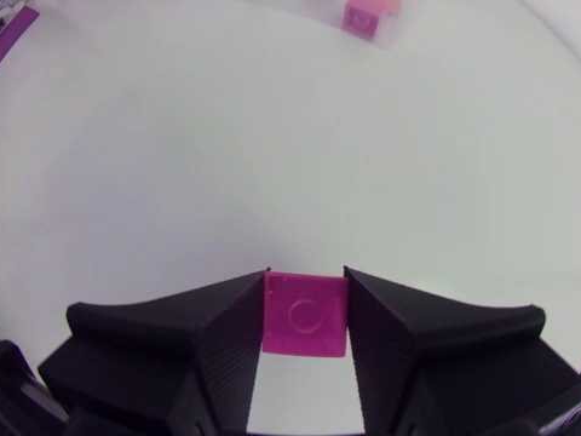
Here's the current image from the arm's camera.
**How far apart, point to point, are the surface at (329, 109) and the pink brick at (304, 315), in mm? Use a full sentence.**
The 3D distance between the surface at (329, 109) and the pink brick at (304, 315) comes to 144 mm.

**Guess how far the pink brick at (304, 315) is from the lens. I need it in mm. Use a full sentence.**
The depth at the pink brick at (304, 315) is 95 mm.

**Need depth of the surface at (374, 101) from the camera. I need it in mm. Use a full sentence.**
As far as I can tell, the surface at (374, 101) is 185 mm from the camera.

